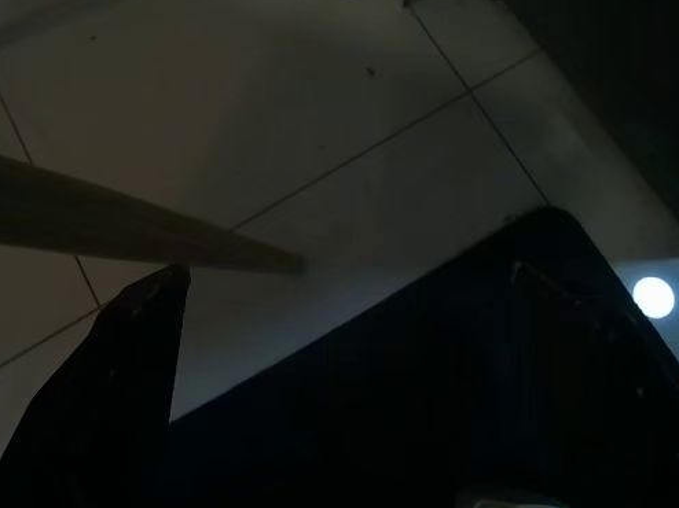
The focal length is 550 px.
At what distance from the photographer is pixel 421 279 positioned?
0.73 meters

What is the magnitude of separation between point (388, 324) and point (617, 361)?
0.65 meters

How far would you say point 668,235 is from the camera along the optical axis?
72.9cm

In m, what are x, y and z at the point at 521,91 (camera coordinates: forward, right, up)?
(0.789, 0.260, 0.233)

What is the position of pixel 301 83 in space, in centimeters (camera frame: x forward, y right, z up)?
(80.7, -5.5, 25.3)

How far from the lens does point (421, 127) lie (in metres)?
0.78

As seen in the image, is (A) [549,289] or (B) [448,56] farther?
(B) [448,56]

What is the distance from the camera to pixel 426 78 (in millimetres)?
798

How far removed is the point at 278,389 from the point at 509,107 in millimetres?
500

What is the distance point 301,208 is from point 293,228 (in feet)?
0.10

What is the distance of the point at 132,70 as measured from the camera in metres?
0.82

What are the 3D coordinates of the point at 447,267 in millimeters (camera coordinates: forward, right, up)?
(733, 141, -16)

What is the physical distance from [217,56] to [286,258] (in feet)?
1.13

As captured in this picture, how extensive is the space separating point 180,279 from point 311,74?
757mm

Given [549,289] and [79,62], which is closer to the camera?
[549,289]

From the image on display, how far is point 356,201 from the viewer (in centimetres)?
76.1

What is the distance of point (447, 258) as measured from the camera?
738 millimetres

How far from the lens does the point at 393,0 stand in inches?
32.38

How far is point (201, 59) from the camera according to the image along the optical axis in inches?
32.42

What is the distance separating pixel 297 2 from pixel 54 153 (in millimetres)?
433
